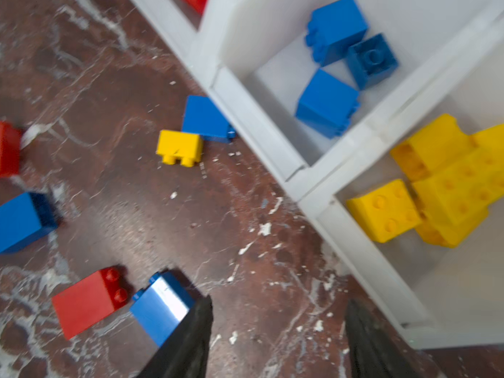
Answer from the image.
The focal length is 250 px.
Query: Give the 3D distance separating the red lego at (x=87, y=301) and the blue lego at (x=338, y=27). Give it in mm.
Result: About 277 mm
Query: Is the width of the red lego at (x=87, y=301) above 20 mm?
Result: Yes
